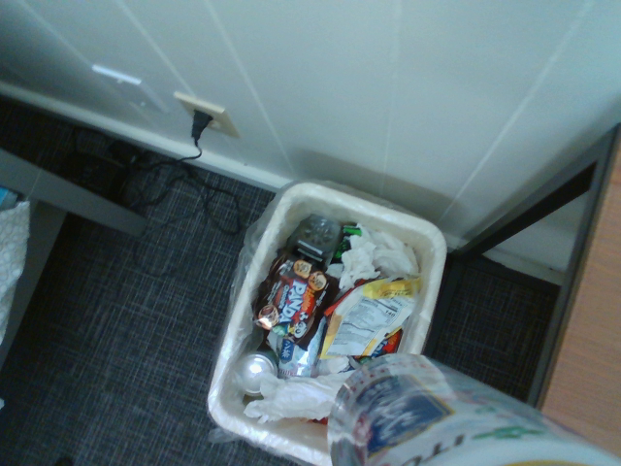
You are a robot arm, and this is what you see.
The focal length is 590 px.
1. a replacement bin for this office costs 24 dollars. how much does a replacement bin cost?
24 dollars
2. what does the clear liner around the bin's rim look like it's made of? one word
plastic
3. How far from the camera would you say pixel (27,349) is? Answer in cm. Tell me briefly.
Along the camera's viewing axis, pixel (27,349) is 108.2 cm out.
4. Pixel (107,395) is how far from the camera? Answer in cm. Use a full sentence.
As far as I can tell, pixel (107,395) is 105.8 cm from the camera.
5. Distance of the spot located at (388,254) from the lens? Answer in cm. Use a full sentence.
The picture puts the spot located at (388,254) at a depth of 78.4 cm.
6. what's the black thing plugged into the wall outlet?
a power cord plug
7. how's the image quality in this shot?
it's a bit soft and grainy, with dim, bluish lighting.
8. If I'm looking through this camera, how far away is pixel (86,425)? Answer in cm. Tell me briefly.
The camera is separated from pixel (86,425) by 105.4 cm.
